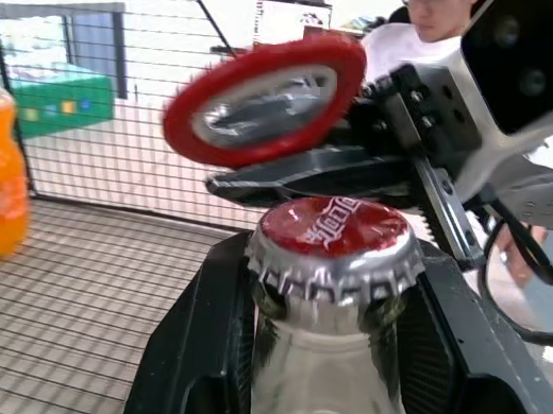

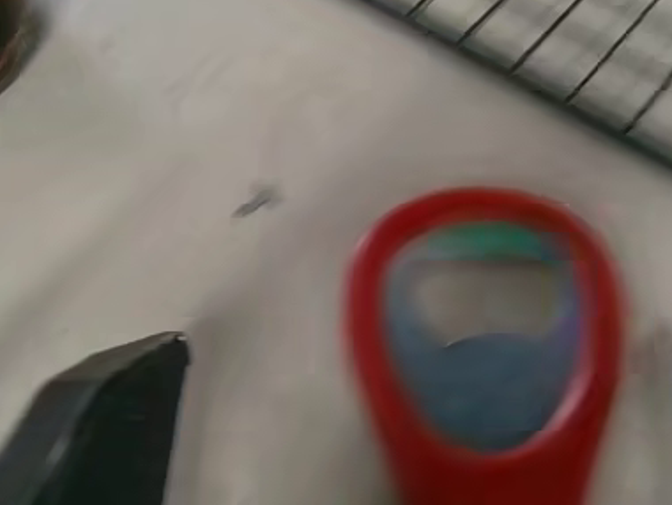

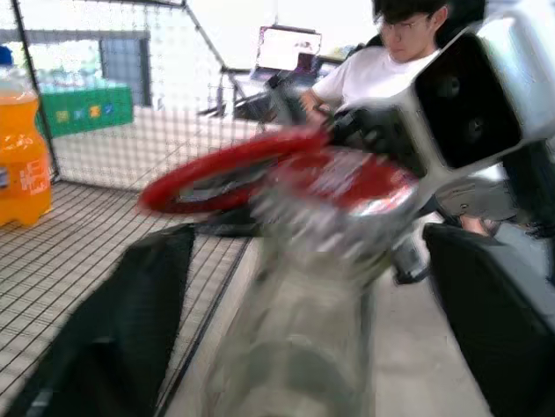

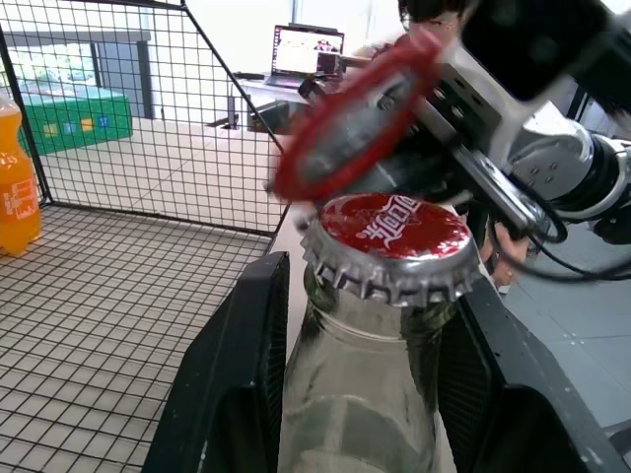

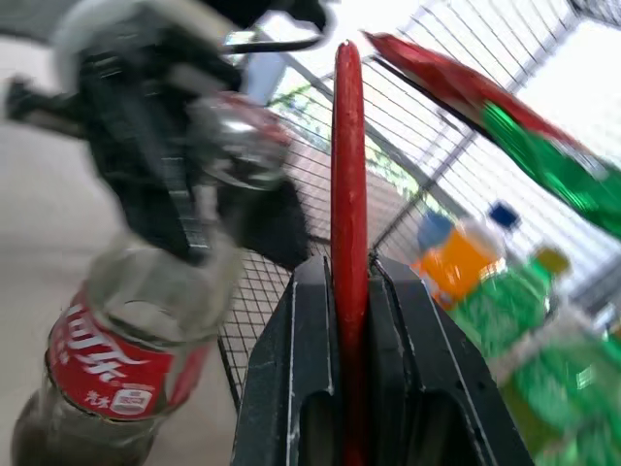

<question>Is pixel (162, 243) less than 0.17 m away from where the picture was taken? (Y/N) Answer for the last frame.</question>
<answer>Y</answer>
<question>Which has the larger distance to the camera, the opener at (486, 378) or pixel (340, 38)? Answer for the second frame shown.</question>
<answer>pixel (340, 38)</answer>
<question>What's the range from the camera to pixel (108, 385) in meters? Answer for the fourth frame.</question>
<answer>0.231</answer>
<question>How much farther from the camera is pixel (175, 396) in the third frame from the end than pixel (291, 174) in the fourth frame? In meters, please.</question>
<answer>0.128</answer>
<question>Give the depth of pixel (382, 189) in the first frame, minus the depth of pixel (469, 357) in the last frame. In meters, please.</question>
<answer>0.091</answer>
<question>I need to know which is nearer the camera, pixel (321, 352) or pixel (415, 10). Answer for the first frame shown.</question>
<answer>pixel (321, 352)</answer>
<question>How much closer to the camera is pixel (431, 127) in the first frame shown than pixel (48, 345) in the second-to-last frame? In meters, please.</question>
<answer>0.099</answer>
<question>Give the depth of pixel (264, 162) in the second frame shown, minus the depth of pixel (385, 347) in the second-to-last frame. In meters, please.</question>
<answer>0.057</answer>
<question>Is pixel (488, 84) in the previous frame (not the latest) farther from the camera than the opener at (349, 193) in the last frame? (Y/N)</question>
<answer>Y</answer>
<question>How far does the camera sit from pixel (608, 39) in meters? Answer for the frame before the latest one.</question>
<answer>0.117</answer>
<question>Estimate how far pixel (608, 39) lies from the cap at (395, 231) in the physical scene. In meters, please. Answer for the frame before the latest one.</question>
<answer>0.102</answer>
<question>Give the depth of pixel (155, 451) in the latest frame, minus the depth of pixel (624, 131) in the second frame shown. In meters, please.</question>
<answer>0.060</answer>
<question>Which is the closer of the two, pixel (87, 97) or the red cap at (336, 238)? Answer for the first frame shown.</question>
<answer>red cap at (336, 238)</answer>
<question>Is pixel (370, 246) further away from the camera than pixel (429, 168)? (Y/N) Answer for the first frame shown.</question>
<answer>N</answer>
